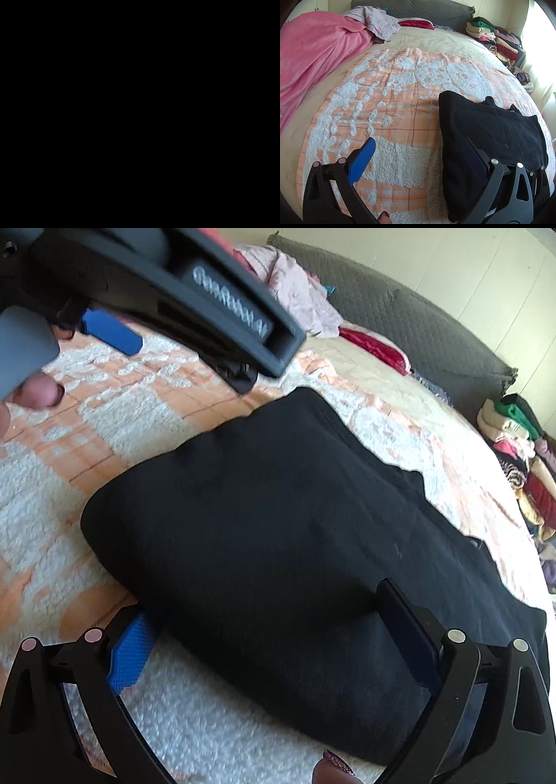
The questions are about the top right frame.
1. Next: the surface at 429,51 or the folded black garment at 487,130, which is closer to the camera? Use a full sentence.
Weighing the surface at 429,51 against the folded black garment at 487,130 for camera distance, the nearer is the folded black garment at 487,130.
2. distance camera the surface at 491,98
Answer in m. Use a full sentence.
In this image, the depth of the surface at 491,98 is roughly 0.232 m.
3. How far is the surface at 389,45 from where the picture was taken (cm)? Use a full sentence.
The z-distance from the camera to the surface at 389,45 is 47.3 cm.
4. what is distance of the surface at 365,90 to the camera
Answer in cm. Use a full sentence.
The distance from the camera to the surface at 365,90 is 23.1 cm.
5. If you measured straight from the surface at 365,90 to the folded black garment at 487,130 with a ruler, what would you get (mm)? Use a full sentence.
The surface at 365,90 and the folded black garment at 487,130 are 278 mm apart.
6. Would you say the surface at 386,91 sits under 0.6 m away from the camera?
Yes
